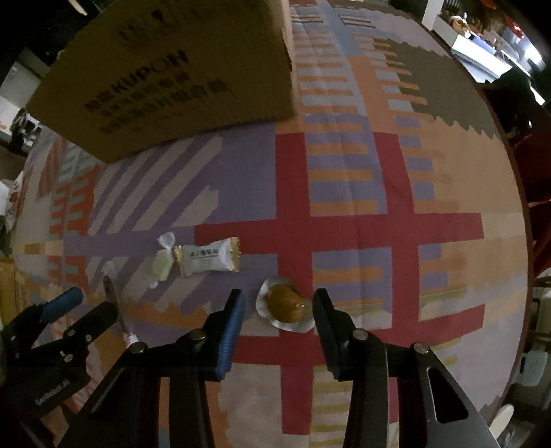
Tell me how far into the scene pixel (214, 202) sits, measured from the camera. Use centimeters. 16.5 cm
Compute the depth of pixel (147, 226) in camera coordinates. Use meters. 0.172 m
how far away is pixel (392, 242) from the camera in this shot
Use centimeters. 14.4 cm
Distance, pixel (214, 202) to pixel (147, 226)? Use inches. 2.9 in
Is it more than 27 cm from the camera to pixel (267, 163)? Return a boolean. False
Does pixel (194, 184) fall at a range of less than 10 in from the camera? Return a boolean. True
